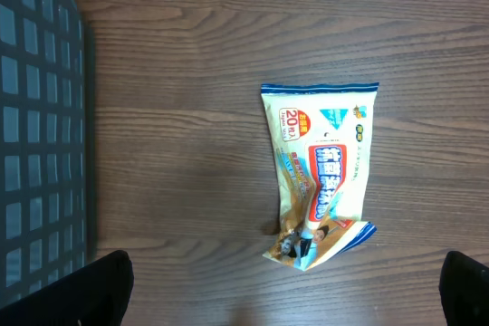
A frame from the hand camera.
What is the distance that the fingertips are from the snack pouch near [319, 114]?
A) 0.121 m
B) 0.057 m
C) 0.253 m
C)
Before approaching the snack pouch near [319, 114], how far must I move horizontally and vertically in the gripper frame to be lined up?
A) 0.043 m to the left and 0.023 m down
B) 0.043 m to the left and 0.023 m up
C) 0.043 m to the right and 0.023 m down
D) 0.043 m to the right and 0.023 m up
C)
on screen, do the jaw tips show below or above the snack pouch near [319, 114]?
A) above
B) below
B)
